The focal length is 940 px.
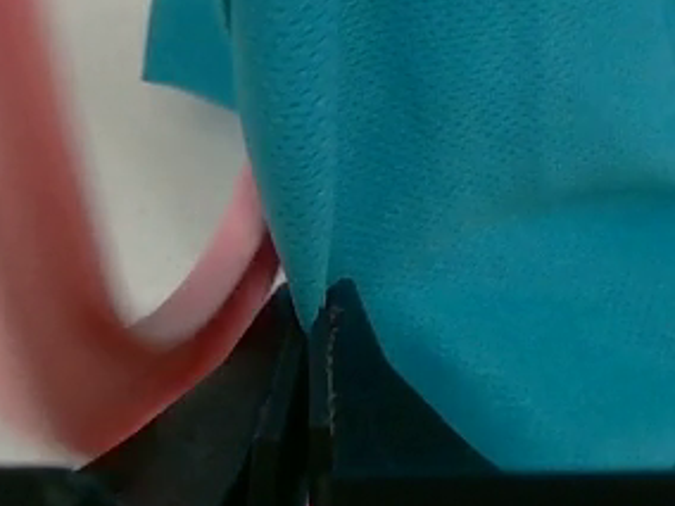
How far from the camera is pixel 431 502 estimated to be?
0.111ft

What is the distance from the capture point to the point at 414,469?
0.079 metres

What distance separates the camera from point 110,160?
33.5 centimetres

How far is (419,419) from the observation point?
3.63 inches

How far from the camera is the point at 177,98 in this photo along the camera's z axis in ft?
1.087

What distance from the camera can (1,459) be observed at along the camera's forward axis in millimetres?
314

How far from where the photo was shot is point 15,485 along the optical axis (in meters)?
0.035

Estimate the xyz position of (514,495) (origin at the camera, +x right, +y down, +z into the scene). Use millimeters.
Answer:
(6, 9, 34)

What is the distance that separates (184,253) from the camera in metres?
0.310

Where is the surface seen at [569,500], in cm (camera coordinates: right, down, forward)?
(0.8, 0.9, 3.4)

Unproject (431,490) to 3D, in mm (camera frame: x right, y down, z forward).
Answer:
(3, 8, 34)

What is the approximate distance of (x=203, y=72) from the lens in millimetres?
319
